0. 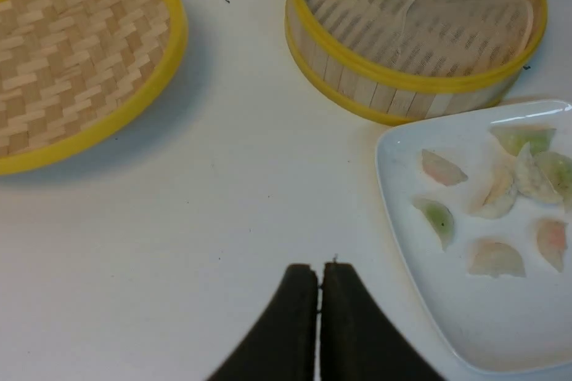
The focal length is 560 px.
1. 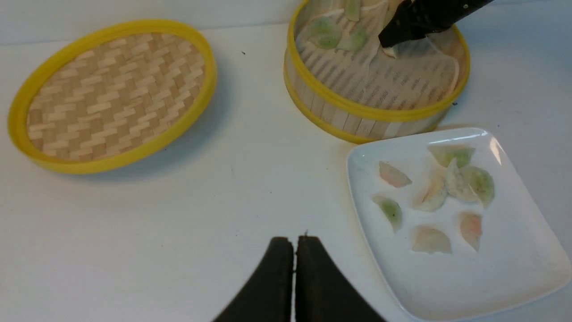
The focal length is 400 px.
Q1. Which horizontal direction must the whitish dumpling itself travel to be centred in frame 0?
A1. Left

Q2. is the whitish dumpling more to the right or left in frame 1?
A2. Right

